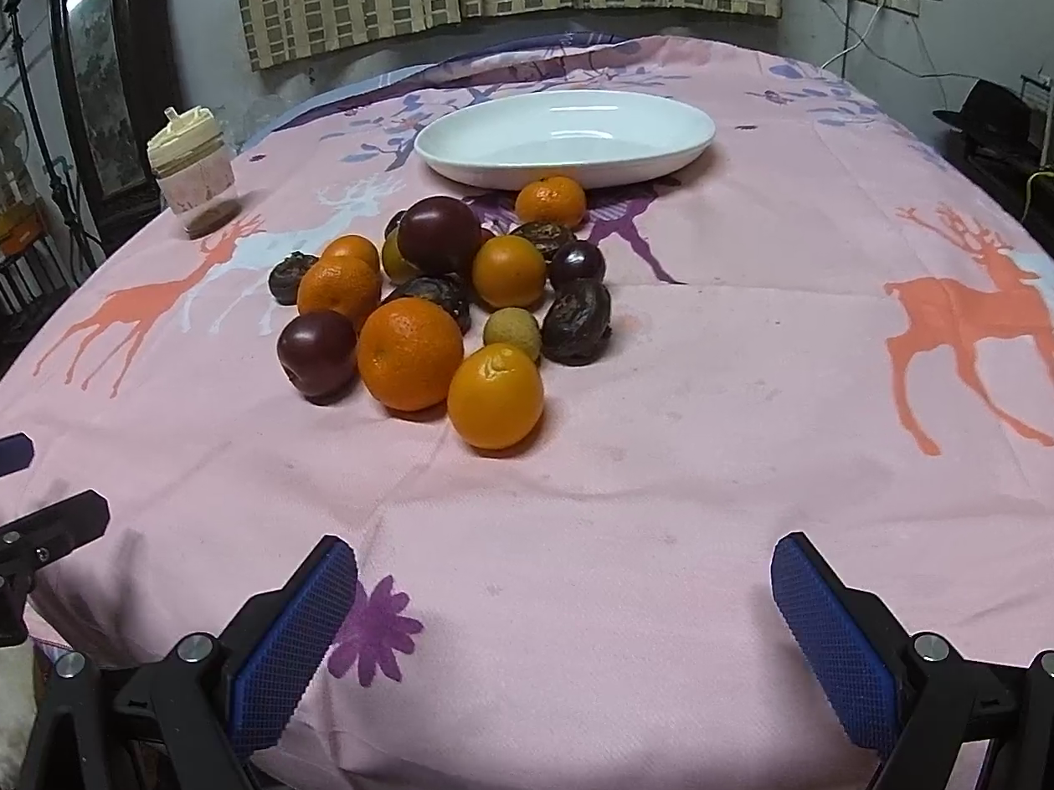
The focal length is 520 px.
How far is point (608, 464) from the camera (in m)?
0.179
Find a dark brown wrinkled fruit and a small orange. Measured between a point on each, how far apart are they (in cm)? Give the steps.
Dark brown wrinkled fruit: at (578, 320), depth ≈ 21.4 cm
Small orange: at (494, 403), depth ≈ 17.6 cm
Difference in the image plane ≈ 4.5 cm
Depth difference = 21.4 − 17.6 = 3.8 cm
Total distance = √(difference in the image plane² + depth difference²) = √(4.5² + 3.8²) = 5.9 cm
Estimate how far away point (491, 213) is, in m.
0.340
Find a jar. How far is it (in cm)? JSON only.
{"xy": [187, 154], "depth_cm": 34.9}
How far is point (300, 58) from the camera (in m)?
1.052
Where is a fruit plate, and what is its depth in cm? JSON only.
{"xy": [592, 135], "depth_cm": 44.9}
